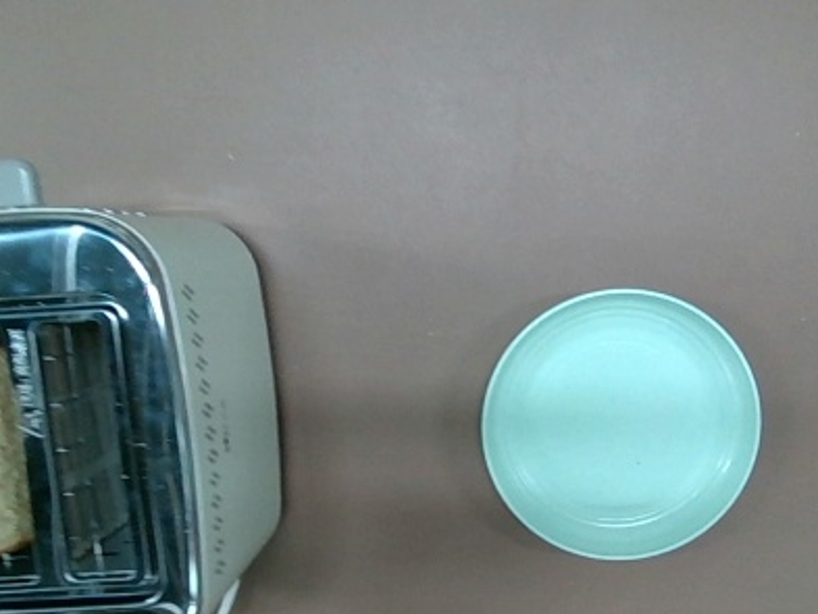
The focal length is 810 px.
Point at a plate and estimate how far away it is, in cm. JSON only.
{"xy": [621, 402], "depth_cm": 59.1}
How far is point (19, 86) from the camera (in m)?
0.56
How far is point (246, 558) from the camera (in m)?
0.52
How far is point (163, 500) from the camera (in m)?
0.42
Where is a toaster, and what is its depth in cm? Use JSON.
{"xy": [125, 319], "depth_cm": 40.5}
